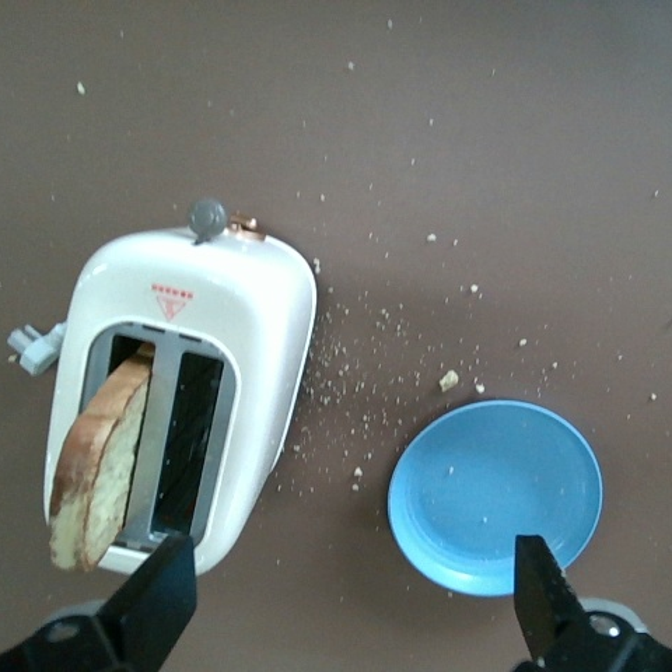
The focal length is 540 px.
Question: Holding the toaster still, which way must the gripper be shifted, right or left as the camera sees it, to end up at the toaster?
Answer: left

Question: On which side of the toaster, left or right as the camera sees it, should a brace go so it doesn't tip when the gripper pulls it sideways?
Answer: right

